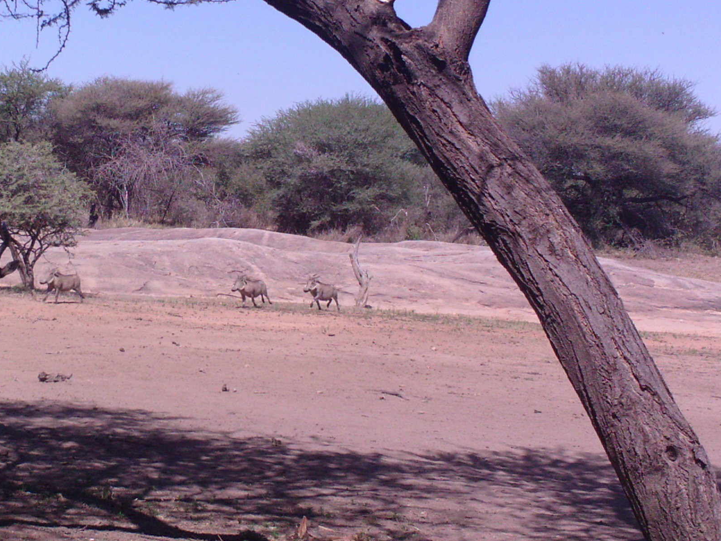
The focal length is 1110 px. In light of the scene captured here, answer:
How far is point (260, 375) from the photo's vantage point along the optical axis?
1330 cm

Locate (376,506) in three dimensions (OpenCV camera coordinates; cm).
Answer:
(10, 158, 755)

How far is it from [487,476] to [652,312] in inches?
711

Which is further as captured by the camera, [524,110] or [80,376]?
[524,110]

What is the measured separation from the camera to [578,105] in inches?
1605

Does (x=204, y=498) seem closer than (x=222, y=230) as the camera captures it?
Yes

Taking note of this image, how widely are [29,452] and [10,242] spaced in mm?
2002

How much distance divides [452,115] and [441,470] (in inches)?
194

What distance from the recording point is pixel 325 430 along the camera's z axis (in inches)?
401

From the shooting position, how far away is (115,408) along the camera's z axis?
1050 centimetres

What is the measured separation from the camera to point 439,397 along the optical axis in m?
12.7

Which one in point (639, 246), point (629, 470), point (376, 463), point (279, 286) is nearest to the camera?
point (629, 470)

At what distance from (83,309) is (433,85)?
15991 mm

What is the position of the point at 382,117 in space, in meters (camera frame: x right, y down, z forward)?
(0.84, -6.00, 43.70)

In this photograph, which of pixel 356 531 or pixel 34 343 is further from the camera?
pixel 34 343

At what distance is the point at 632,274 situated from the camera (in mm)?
28511

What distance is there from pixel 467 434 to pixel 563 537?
3435 millimetres

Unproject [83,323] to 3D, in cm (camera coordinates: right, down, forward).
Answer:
(-445, 86, 1751)

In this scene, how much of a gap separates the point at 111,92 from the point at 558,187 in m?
17.8

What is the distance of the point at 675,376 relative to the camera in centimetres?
1536

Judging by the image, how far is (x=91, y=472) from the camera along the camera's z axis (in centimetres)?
774

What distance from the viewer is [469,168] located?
4468 millimetres

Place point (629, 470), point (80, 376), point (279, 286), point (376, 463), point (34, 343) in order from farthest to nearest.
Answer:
point (279, 286), point (34, 343), point (80, 376), point (376, 463), point (629, 470)
